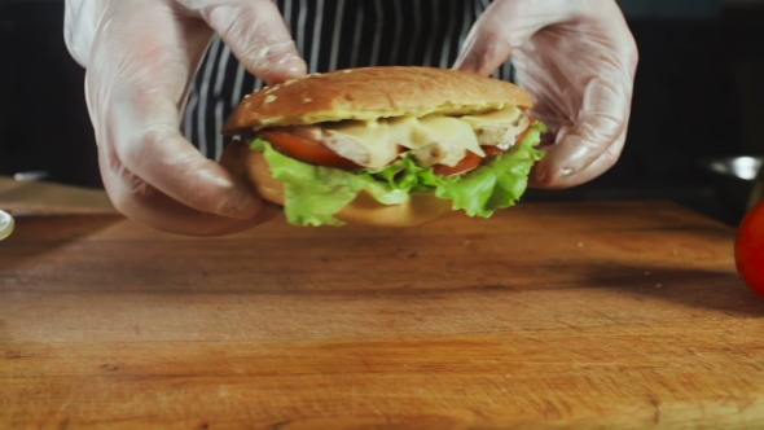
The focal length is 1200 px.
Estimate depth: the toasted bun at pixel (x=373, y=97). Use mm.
The camera is 479 millimetres from the toasted bun at pixel (x=373, y=97).
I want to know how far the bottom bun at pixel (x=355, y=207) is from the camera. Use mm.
Close to 491 millimetres.
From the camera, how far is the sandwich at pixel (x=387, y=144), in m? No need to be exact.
It's about 0.48 metres away.
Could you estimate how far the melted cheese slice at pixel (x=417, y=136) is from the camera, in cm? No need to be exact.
Somewhere near 49 centimetres.
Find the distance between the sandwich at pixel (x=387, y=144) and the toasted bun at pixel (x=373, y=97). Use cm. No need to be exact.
2 centimetres
